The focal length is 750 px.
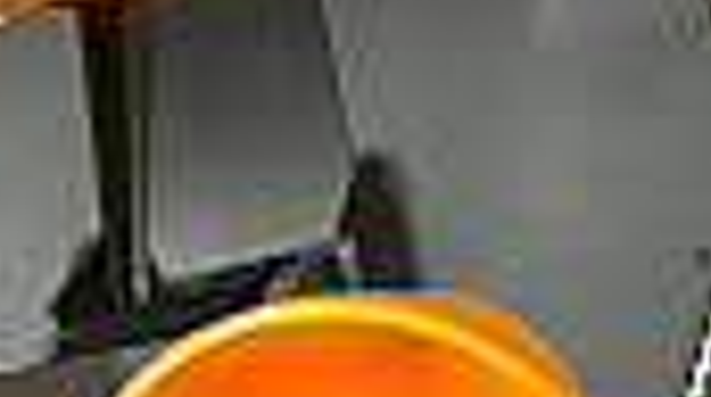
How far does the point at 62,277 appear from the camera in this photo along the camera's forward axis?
55.4 centimetres

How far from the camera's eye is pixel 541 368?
0.114m

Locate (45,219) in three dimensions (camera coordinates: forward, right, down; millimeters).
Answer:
(565, -210, 14)

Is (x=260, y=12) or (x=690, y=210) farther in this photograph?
(x=260, y=12)

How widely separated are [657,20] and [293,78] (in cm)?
24.6

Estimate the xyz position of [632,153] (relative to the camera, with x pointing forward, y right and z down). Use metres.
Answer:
(0.390, 0.151, -0.025)

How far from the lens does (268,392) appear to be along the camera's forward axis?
0.458 ft

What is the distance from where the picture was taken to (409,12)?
45.0 cm

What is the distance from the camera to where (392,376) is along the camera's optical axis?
0.486 feet

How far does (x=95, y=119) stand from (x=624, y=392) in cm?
40.0

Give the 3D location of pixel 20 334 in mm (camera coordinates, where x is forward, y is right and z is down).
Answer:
(569, -227, 94)

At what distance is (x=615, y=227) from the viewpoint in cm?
39.2

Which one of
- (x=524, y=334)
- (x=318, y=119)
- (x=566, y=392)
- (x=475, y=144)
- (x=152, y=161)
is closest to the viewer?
(x=566, y=392)

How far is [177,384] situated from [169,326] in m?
0.294

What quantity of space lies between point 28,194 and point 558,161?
0.377 metres

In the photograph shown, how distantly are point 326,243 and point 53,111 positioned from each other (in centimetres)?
22.6

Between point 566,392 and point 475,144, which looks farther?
point 475,144

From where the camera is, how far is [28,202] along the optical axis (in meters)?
0.573

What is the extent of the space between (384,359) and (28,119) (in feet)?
1.644

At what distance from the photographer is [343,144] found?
0.498 m

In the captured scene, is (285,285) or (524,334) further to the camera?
(285,285)

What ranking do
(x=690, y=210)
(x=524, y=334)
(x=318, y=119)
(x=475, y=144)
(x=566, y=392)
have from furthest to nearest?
(x=318, y=119) > (x=475, y=144) > (x=690, y=210) > (x=524, y=334) > (x=566, y=392)

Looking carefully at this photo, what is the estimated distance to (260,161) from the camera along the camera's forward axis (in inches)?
20.76
